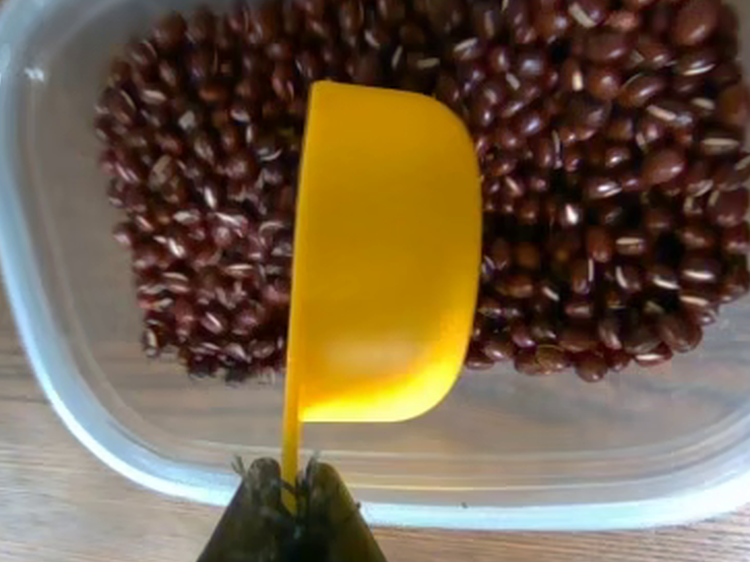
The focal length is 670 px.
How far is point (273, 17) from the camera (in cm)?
14.2
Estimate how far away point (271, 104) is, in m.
0.146
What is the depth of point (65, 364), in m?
0.154
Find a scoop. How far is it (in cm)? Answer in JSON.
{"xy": [387, 226], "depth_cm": 10.2}
